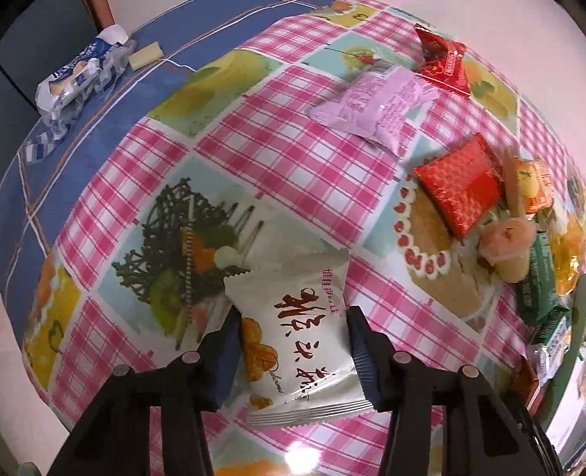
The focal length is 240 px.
What's the camera depth reading for the point at (128, 99)? -> Approx. 16.7 centimetres
How far apart are the point at (94, 248) and the point at (453, 130) in real space, point to point? -> Approx. 30.9 centimetres
Is the camera more than 8 centimetres away from the point at (364, 185)? -> Yes
What's the depth of the point at (453, 130) in this frame? -> Approx. 17.1 centimetres
Tell me if the point at (215, 259) is nearer to the camera than 30 centimetres. -> Yes
Need depth of the point at (122, 166) from the camera. -> Approx. 14.6 centimetres
What's the depth to the point at (94, 248)? -> Approx. 12.8 centimetres
what depth is the point at (268, 340) at -> Approx. 9.8 centimetres
